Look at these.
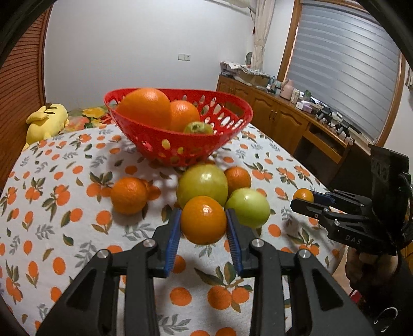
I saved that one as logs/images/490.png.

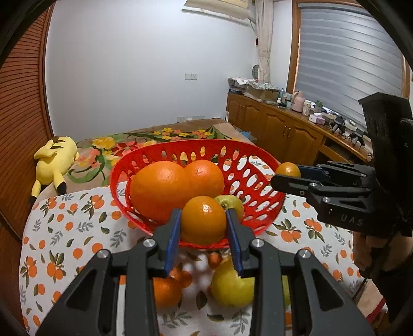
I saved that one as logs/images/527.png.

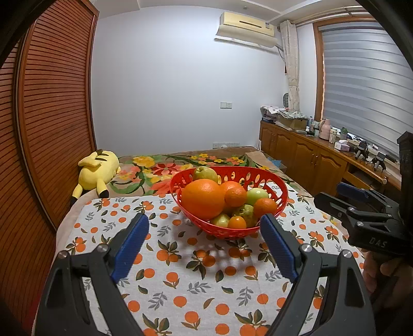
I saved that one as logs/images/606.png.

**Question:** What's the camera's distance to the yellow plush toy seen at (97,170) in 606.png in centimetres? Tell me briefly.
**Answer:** 79.3 cm or so.

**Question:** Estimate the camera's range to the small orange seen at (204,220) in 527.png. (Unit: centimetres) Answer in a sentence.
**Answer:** The small orange seen at (204,220) in 527.png sits about 10.3 cm away.

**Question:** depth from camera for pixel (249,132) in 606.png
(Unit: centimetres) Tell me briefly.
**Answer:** Approximately 238.3 cm.

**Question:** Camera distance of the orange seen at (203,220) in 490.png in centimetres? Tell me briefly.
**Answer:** Approximately 10.3 cm.

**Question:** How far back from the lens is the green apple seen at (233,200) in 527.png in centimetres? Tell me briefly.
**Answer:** Estimated at 21.6 cm.

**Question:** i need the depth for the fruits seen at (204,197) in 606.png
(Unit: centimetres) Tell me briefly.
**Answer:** Approximately 28.4 cm.

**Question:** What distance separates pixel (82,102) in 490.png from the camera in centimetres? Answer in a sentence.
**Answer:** I'd say 143.4 cm.

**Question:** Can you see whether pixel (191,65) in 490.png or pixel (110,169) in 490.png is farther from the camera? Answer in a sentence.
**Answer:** I think pixel (191,65) in 490.png.

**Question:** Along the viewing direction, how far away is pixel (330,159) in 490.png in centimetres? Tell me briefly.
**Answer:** Estimated at 125.9 cm.

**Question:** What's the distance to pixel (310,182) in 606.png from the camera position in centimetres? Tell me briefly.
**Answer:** Approximately 143.5 cm.

